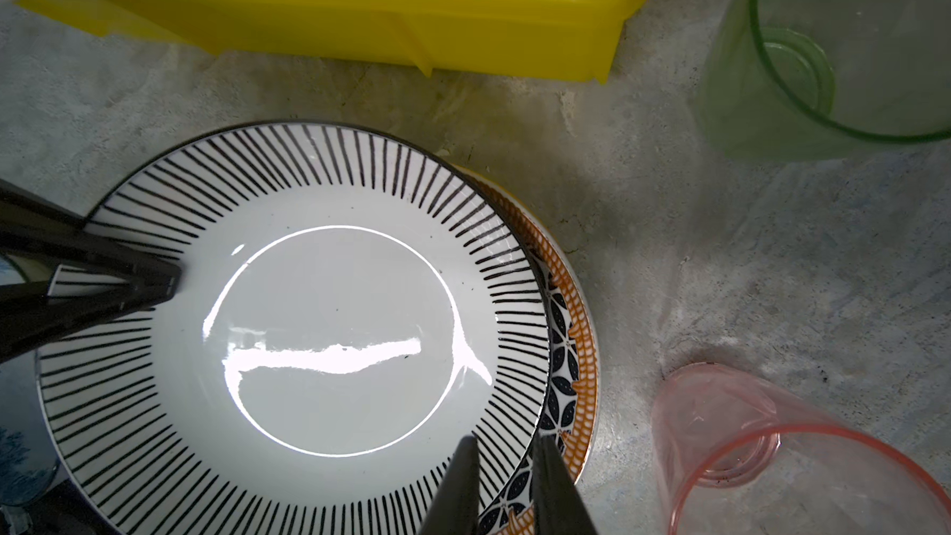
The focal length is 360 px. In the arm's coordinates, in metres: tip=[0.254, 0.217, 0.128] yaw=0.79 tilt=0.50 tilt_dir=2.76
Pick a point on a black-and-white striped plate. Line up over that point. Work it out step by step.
Black-and-white striped plate: at (333, 333)
Spot straight below the gripper: (534, 362)
Gap right in the image ≈ -0.100 m
Gap up in the image ≈ 0.011 m
Image right, in the arm's axes = (cos(yaw), sin(yaw)) = (cos(0.79), sin(0.79)) = (0.704, 0.710)
Image up, in the arm's axes = (-sin(yaw), cos(yaw)) = (-0.710, 0.704)
Move = gap right × image right + gap up × image up = -0.100 × (0.704, 0.710) + 0.011 × (-0.710, 0.704) = (-0.078, -0.063) m
Target = tip + move = (0.254, 0.217) + (-0.078, -0.063) = (0.176, 0.154) m
Length of the move = √((-0.078)² + (-0.063)²) = 0.100 m
Already lined up (within 0.02 m)? 0.100 ≥ 0.02, so no
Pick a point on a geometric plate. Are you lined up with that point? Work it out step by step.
Geometric plate: at (560, 333)
Spot straight below the gripper: (534, 362)
Gap right in the image ≈ 0.011 m
Gap up in the image ≈ 0.013 m
Image right, in the arm's axes = (cos(yaw), sin(yaw)) = (cos(0.79), sin(0.79)) = (0.704, 0.710)
Image up, in the arm's axes = (-sin(yaw), cos(yaw)) = (-0.710, 0.704)
Move = gap right × image right + gap up × image up = 0.011 × (0.704, 0.710) + 0.013 × (-0.710, 0.704) = (-0.001, 0.017) m
Target = tip + move = (0.254, 0.217) + (-0.001, 0.017) = (0.253, 0.234) m
Length of the move = √((-0.001)² + 0.017²) = 0.017 m
Lined up (within 0.02 m)? 0.017 < 0.02, so yes
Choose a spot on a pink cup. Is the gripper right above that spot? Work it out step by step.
Pink cup: at (781, 467)
Spot straight below the gripper: (534, 362)
Gap right in the image ≈ 0.126 m
Gap up in the image ≈ -0.060 m
Image right, in the arm's axes = (cos(yaw), sin(yaw)) = (cos(0.79), sin(0.79)) = (0.704, 0.710)
Image up, in the arm's axes = (-sin(yaw), cos(yaw)) = (-0.710, 0.704)
Move = gap right × image right + gap up × image up = 0.126 × (0.704, 0.710) + (-0.060) × (-0.710, 0.704) = (0.131, 0.047) m
Target = tip + move = (0.254, 0.217) + (0.131, 0.047) = (0.385, 0.264) m
Length of the move = √(0.131² + 0.047²) = 0.139 m
Lined up (within 0.02 m)? 0.139 ≥ 0.02, so no
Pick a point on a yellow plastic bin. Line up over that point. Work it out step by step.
Yellow plastic bin: at (366, 7)
Spot straight below the gripper: (534, 362)
Gap right in the image ≈ -0.054 m
Gap up in the image ≈ 0.131 m
Image right, in the arm's axes = (cos(yaw), sin(yaw)) = (cos(0.79), sin(0.79)) = (0.704, 0.710)
Image up, in the arm's axes = (-sin(yaw), cos(yaw)) = (-0.710, 0.704)
Move = gap right × image right + gap up × image up = -0.054 × (0.704, 0.710) + 0.131 × (-0.710, 0.704) = (-0.131, 0.054) m
Target = tip + move = (0.254, 0.217) + (-0.131, 0.054) = (0.123, 0.271) m
Length of the move = √((-0.131)² + 0.054²) = 0.142 m
Already lined up (within 0.02 m)? 0.142 ≥ 0.02, so no
